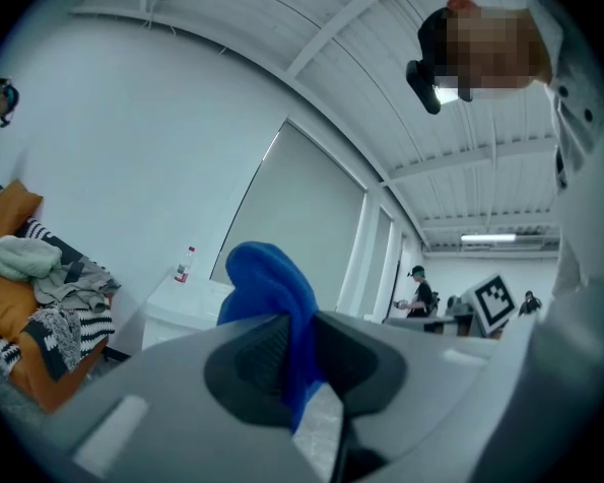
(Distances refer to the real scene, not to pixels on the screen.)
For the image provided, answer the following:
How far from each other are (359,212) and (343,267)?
832 millimetres

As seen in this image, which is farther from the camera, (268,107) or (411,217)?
(411,217)

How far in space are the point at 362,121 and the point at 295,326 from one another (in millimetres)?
2129

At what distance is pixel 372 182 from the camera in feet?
6.642

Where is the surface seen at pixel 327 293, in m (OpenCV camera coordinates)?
(0.304, 0.626, 1.773)

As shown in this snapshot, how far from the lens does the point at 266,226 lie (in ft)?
4.304

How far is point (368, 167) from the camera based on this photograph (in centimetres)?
198.8

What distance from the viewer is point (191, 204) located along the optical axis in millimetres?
818

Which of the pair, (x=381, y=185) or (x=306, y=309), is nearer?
(x=306, y=309)

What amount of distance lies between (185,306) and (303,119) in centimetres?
183.9

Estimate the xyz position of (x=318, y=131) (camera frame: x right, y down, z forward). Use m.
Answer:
(0.189, -1.220, 1.463)

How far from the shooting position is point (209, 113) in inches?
32.13

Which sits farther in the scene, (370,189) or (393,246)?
(393,246)

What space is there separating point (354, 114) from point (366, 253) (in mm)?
1722

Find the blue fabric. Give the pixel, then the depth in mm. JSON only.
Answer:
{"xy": [269, 292], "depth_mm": 108}

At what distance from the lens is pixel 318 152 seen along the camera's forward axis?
1.646 meters

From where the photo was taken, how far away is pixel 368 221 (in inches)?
79.38

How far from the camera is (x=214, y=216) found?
0.909 m
